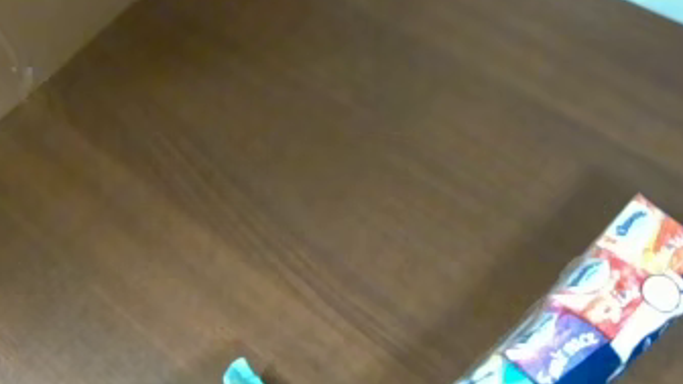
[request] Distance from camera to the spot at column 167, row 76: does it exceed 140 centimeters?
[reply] No.
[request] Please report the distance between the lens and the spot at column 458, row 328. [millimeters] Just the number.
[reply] 503
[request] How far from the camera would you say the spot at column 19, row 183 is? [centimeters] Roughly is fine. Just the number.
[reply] 58
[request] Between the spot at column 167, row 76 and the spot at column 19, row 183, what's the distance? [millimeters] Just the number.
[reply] 174
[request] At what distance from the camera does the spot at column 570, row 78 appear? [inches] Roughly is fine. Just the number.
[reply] 24
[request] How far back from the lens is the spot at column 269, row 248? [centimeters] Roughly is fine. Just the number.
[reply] 54
